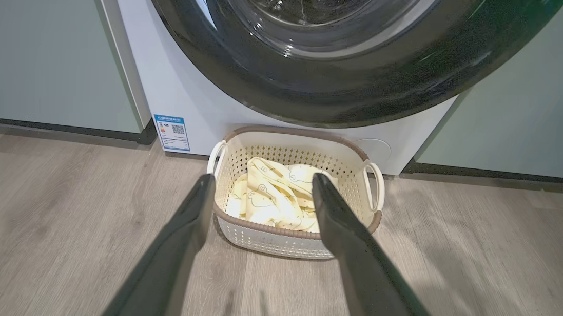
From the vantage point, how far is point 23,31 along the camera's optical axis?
0.387 meters

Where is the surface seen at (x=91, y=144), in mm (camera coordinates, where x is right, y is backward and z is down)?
(-543, -669, -38)

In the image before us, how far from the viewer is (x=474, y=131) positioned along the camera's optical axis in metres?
0.531

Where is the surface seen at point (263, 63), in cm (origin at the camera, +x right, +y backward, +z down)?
(-3.0, -40.7, -15.7)

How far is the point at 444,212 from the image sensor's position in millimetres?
632

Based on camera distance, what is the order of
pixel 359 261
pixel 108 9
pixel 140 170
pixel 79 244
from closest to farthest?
pixel 359 261 → pixel 108 9 → pixel 79 244 → pixel 140 170

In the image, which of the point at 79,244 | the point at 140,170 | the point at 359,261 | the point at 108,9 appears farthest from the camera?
the point at 140,170

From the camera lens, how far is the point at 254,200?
1.586ft

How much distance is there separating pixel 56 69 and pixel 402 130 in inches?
28.13

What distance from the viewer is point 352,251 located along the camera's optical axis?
66 millimetres

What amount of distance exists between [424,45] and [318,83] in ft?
0.522

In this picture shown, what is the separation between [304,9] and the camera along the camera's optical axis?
1.244 ft

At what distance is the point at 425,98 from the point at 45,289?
0.749 meters

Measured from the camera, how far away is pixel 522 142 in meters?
0.552

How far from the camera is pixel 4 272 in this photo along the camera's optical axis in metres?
0.439

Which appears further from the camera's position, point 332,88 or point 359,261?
point 332,88

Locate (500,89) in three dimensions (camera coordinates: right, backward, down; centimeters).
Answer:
(38.8, -44.9, -12.1)

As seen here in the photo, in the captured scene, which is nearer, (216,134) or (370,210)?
(370,210)

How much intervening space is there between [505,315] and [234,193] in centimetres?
57.1

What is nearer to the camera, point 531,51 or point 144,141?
point 531,51

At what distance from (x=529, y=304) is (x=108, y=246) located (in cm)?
84.7

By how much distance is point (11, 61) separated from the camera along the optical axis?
0.433 metres

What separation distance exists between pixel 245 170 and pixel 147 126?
0.287m
